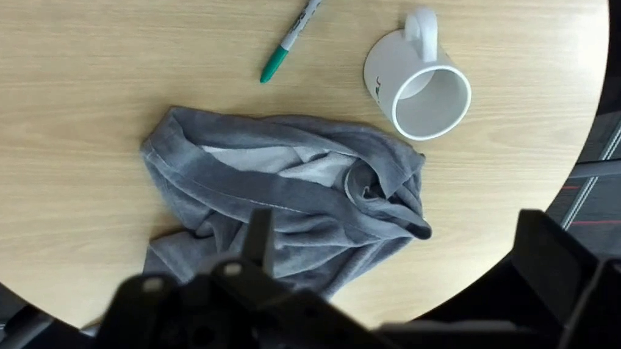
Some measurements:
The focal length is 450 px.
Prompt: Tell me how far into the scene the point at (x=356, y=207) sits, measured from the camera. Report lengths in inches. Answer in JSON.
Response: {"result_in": 24.6}

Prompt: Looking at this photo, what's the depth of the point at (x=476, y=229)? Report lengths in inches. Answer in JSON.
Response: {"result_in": 30.0}

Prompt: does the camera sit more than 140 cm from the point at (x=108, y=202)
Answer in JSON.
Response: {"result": false}

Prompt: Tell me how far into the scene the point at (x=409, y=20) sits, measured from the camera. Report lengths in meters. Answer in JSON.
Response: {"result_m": 0.497}

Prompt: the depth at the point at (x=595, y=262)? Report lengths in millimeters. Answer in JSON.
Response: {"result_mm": 126}

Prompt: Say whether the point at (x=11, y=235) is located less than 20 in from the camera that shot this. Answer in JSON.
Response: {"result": false}

